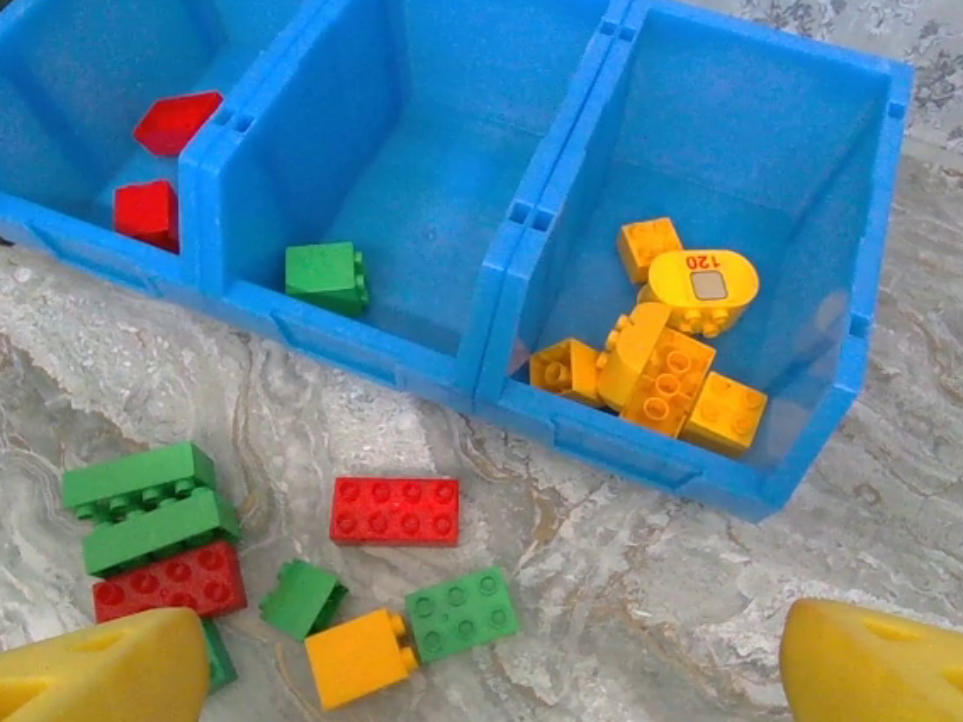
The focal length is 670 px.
Moving the green lego at (325, 274) the greatest distance sideways to touch a side border, which border, right or left, would it touch?
Right
For someone facing the lens head-on, which arm, right or left, would have to reach across their body to touch the green lego at (325, 274)?
Left
Viewing this photo on a small screen that starts at the top and scrolls down, which of the green brick at (461, 614) or the green lego at (325, 274) comes into view first?
The green lego
